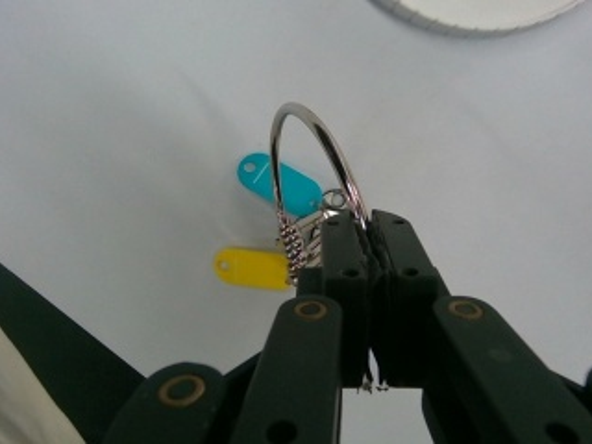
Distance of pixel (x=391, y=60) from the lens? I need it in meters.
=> 0.204 m
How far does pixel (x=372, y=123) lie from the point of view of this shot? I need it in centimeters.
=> 21.2 cm
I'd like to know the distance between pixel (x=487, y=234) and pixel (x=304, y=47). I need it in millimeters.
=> 144 mm
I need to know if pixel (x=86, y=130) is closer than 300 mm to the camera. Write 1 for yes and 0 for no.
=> 1
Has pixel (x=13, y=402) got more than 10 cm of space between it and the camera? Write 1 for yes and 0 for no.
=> 1
